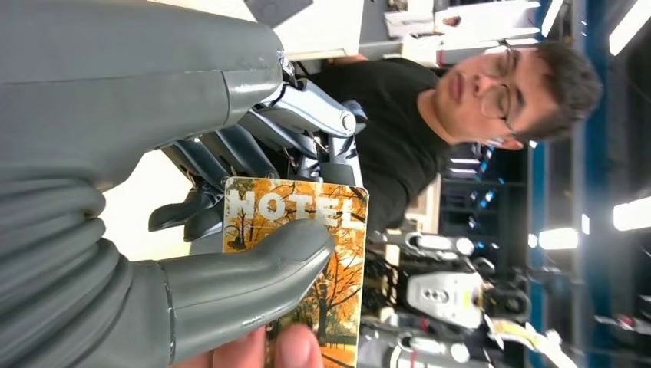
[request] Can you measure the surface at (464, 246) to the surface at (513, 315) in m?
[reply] 0.41 m
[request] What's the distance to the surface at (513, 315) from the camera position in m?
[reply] 1.69 m
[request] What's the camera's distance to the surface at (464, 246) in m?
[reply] 1.83 m
